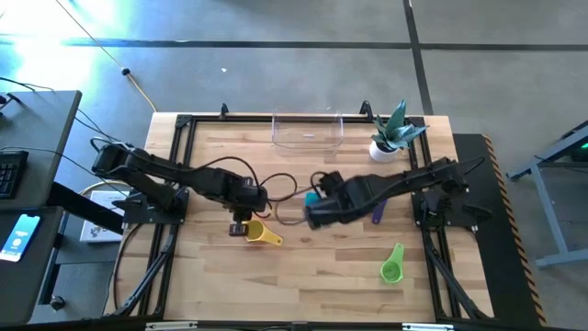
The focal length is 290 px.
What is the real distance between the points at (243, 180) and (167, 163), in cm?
26.3
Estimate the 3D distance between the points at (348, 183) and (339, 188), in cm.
4.0
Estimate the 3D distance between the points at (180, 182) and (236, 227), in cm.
22.3
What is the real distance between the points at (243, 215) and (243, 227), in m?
0.047
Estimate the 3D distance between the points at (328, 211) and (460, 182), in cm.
31.4
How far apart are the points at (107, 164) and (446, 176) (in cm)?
74.7
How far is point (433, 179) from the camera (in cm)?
60.8
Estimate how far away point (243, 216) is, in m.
0.869
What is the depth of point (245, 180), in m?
0.895
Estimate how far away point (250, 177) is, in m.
0.897
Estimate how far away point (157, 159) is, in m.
0.673
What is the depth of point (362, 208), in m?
0.581
